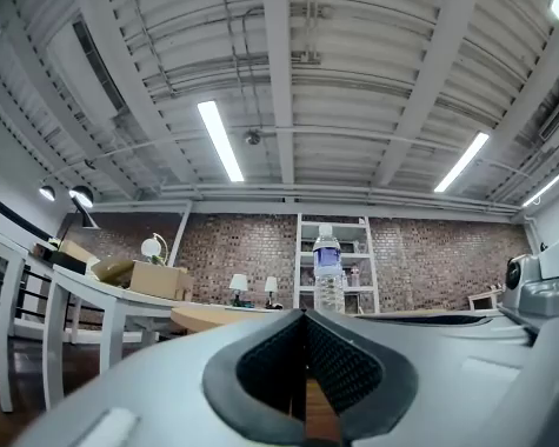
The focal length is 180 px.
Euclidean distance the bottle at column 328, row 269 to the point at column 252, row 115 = 2.45 m
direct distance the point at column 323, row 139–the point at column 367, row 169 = 1.03 m
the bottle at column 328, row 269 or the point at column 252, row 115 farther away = The point at column 252, row 115
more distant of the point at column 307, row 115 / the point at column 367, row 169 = The point at column 367, row 169
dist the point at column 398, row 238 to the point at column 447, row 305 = 1.52 m
